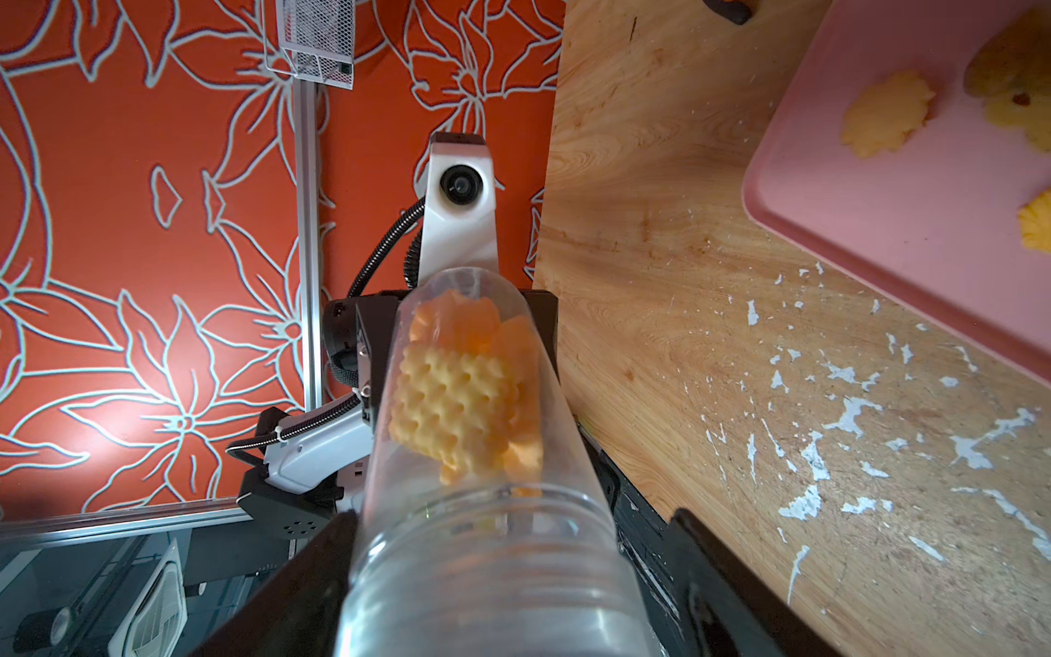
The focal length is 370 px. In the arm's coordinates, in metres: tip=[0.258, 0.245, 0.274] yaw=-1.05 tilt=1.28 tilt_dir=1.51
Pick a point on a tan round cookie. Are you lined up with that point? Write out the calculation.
Tan round cookie: at (884, 115)
Going straight down, the gripper lands at: (1014, 452)
Error right in the picture ~ -0.029 m
Error up in the picture ~ 0.176 m
Picture right, in the arm's axes = (cos(yaw), sin(yaw)) = (cos(-1.05), sin(-1.05)) = (0.498, -0.867)
Picture up, in the arm's axes = (-sin(yaw), cos(yaw)) = (0.867, 0.498)
Move = error right * picture right + error up * picture up = -0.029 * (0.498, -0.867) + 0.176 * (0.867, 0.498) = (0.138, 0.113) m
New position = tip + move = (0.258, 0.245) + (0.138, 0.113) = (0.396, 0.358) m
Distance to move = sqrt(0.138**2 + 0.113**2) = 0.178 m
Lined up (within 0.02 m)? 0.178 >= 0.02, so no
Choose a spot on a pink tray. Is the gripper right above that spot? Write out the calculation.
Pink tray: at (910, 217)
Going straight down, the gripper lands at: (1014, 452)
Error right in the picture ~ -0.028 m
Error up in the picture ~ 0.120 m
Picture right, in the arm's axes = (cos(yaw), sin(yaw)) = (cos(-1.05), sin(-1.05)) = (0.498, -0.867)
Picture up, in the arm's axes = (-sin(yaw), cos(yaw)) = (0.867, 0.498)
Move = error right * picture right + error up * picture up = -0.028 * (0.498, -0.867) + 0.120 * (0.867, 0.498) = (0.090, 0.084) m
New position = tip + move = (0.258, 0.245) + (0.090, 0.084) = (0.348, 0.329) m
Distance to move = sqrt(0.090**2 + 0.084**2) = 0.123 m
Lined up (within 0.02 m)? 0.123 >= 0.02, so no
